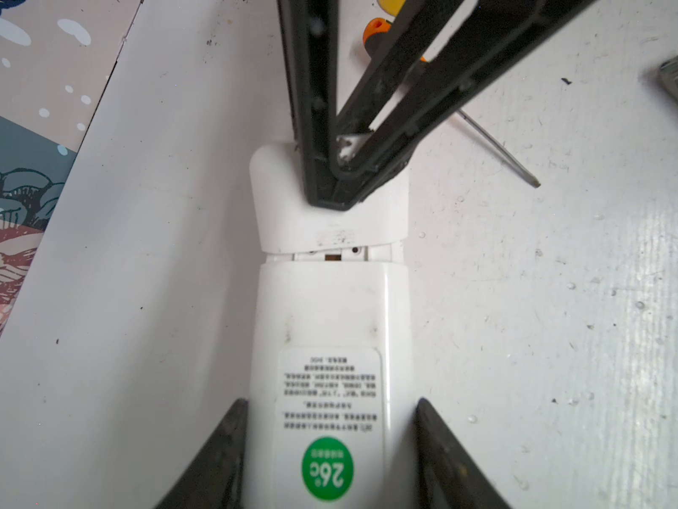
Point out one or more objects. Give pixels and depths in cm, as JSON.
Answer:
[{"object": "white remote control", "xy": [329, 317], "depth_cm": 9.1}, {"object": "cover", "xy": [290, 211], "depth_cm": 9.9}]

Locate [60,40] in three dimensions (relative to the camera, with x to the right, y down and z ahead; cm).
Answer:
(-29.2, -20.9, 28.3)

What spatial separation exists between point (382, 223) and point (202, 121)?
0.226 m

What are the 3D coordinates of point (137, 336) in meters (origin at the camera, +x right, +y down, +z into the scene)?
(-0.156, 0.059, 0.216)

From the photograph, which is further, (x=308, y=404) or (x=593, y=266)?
(x=593, y=266)

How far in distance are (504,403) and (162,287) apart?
0.239 meters

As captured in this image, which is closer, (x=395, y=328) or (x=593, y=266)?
(x=395, y=328)

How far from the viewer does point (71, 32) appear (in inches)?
11.45

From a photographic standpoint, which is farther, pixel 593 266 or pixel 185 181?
pixel 185 181

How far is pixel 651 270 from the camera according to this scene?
0.150 m

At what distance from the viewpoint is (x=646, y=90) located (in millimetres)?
169

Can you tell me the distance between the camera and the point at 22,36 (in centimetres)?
25.9

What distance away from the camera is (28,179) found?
28.0cm

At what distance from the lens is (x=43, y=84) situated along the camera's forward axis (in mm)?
278

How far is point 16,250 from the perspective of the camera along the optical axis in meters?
0.281

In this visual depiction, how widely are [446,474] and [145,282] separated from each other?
240mm

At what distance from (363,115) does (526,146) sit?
0.132m

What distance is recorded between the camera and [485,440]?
0.496 ft
